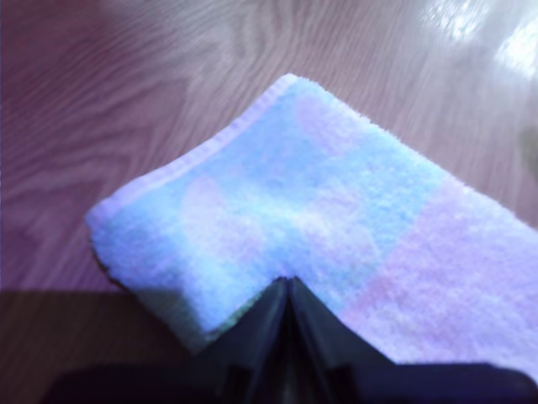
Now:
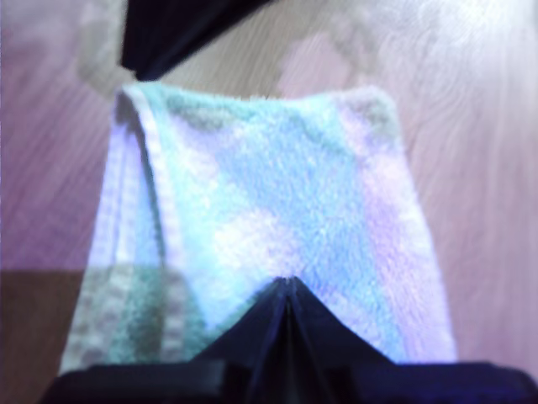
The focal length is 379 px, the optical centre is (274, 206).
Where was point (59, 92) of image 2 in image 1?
[238, 81]
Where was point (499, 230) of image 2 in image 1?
out of view
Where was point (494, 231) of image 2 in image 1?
out of view
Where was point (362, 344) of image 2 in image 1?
on the gripper
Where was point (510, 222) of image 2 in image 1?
out of view
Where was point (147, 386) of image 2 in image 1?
on the gripper
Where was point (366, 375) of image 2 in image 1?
on the gripper
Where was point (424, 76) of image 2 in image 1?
out of view
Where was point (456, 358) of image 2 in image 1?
out of view
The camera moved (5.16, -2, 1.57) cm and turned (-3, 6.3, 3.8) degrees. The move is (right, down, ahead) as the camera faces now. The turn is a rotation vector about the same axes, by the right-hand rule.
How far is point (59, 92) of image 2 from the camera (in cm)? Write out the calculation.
Match in image 1: (238, 81)
Lens distortion: small
Corrected for the turn = (238, 81) rotated by (3, -6.3, -3.8) degrees = (185, 60)
Shift in x = 185 - 59 = 126 px
Pixels from centre = 185 - 274 = -89 px
Depth = (focal length * move right - pixels from centre * move ahead) / shift = (379 * 5.16 - (-89) * 1.57) / 126 = (1955.64 - (-139.73)) / 126 = 2095.37 / 126 = 16.6 cm
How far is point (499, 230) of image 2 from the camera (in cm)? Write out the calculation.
Match in image 1: out of view, so can't triangulate
Estimated depth: about 19.0 cm
